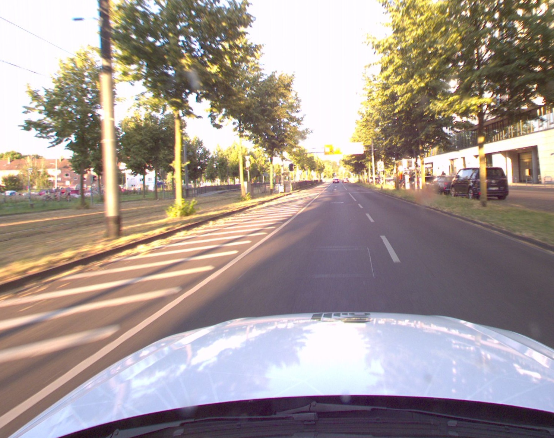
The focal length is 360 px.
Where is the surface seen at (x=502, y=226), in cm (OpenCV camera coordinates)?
(584, 23, 862)

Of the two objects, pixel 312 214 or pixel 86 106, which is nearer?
pixel 312 214

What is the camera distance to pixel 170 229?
11495 millimetres

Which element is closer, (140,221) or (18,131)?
(140,221)

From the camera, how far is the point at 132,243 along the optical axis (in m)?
9.21

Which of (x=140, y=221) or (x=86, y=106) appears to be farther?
(x=86, y=106)

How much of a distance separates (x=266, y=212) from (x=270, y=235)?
7.18 m

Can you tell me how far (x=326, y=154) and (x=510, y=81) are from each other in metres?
47.3

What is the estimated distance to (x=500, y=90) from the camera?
11325mm

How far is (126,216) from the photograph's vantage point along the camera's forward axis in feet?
58.5

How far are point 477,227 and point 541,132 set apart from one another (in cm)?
2762

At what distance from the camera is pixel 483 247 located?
274 inches

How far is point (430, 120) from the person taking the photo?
69.2 ft

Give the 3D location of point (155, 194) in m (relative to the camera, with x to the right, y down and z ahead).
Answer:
(-11.14, -2.48, 36.62)

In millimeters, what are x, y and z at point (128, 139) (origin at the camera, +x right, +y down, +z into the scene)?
(-10923, -6042, 28977)

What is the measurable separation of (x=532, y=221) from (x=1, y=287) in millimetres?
10750

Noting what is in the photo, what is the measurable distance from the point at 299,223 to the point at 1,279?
26.2 feet

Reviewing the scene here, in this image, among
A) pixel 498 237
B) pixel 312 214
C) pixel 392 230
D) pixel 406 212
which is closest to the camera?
pixel 498 237

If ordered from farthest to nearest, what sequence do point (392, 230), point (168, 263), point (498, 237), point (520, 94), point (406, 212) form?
point (406, 212) → point (520, 94) → point (392, 230) → point (498, 237) → point (168, 263)

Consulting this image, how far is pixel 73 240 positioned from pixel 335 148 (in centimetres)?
5055

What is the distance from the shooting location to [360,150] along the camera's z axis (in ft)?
185

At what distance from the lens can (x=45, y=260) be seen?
7.24m

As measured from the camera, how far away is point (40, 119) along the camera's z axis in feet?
87.4
